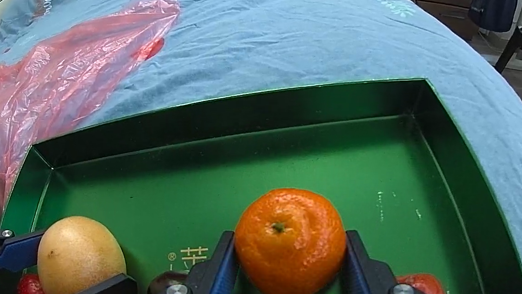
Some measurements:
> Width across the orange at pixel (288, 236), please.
4.1 cm.
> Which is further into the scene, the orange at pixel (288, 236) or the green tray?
The green tray.
